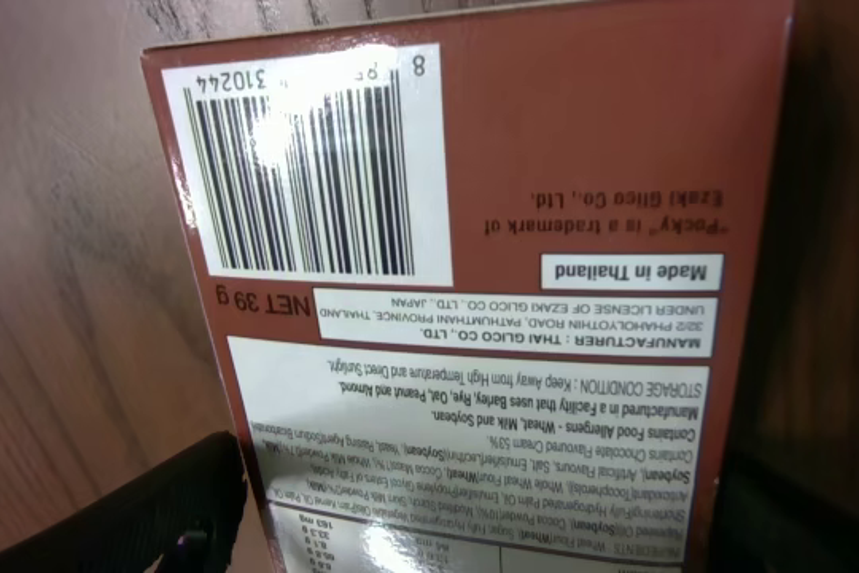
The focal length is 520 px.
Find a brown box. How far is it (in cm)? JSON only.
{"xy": [470, 180], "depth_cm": 6.2}
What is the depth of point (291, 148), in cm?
6.6
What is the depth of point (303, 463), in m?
0.09
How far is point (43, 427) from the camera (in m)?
0.13
